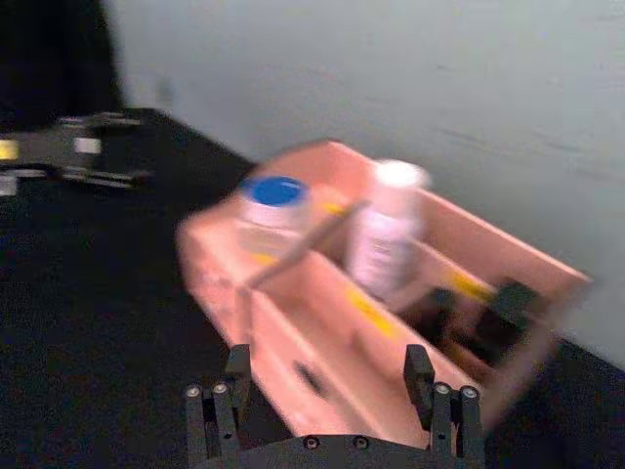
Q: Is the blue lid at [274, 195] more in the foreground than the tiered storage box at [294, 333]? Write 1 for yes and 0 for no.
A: 0
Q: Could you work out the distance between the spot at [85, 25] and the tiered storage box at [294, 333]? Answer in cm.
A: It's about 92.3 cm.
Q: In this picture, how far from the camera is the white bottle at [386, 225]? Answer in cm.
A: Approximately 25.9 cm.
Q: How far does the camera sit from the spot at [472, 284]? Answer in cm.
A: About 27.1 cm.
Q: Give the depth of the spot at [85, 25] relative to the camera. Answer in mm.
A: It's about 843 mm away.
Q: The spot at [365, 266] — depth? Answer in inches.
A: The camera is 11.2 in from the spot at [365, 266].
